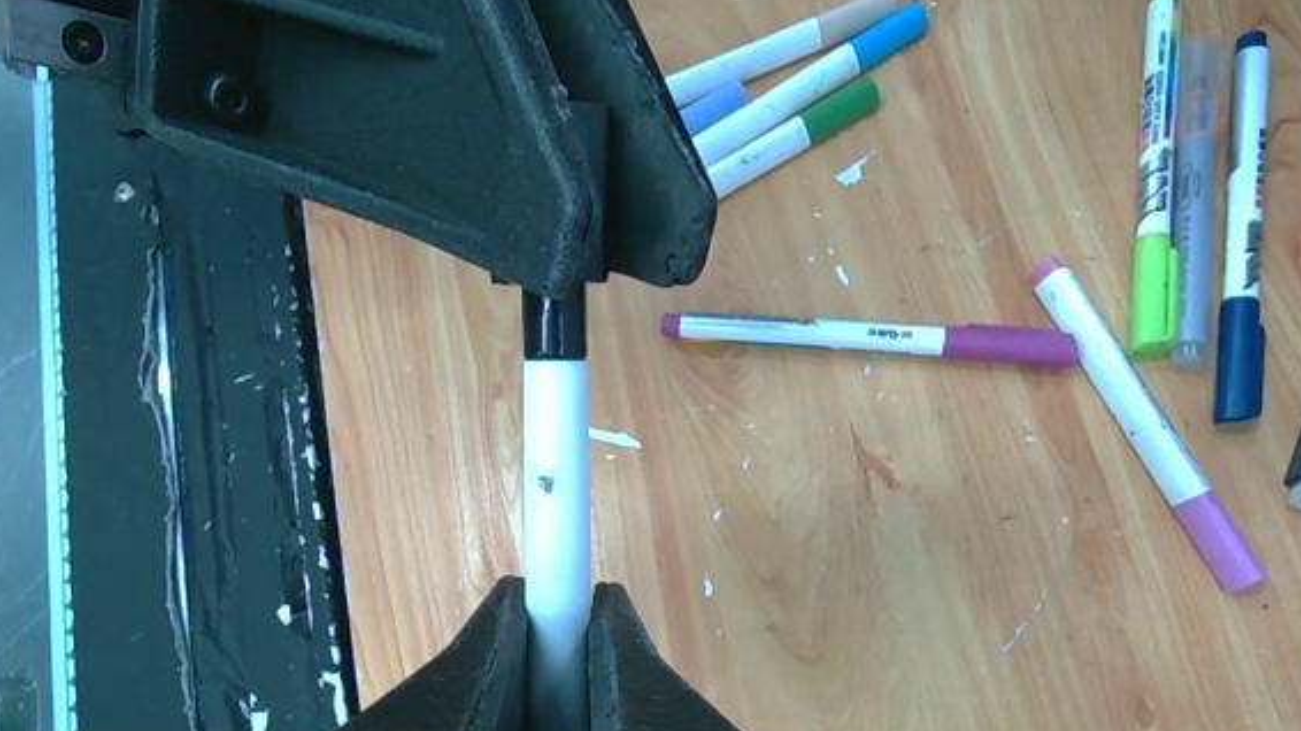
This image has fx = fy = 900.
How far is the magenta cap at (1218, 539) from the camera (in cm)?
26.2
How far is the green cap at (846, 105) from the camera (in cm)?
33.3
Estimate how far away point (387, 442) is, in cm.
35.8
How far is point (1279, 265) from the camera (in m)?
0.295
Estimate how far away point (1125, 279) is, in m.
0.305
